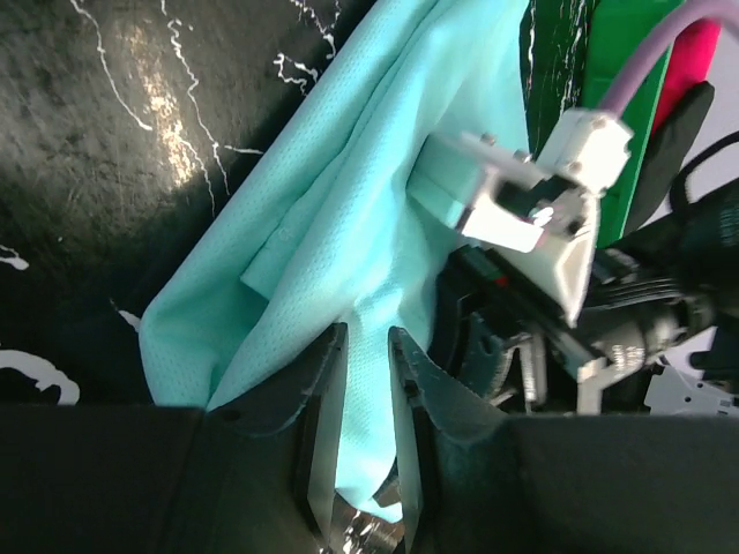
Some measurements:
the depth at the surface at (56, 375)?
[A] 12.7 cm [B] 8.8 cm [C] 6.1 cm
B
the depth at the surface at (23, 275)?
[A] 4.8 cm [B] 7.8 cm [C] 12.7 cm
B
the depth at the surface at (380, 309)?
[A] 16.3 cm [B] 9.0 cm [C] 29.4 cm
A
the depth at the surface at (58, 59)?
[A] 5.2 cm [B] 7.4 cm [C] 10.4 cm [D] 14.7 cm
B
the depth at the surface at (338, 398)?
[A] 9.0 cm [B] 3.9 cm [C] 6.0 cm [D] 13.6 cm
D
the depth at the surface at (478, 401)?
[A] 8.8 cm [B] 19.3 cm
A
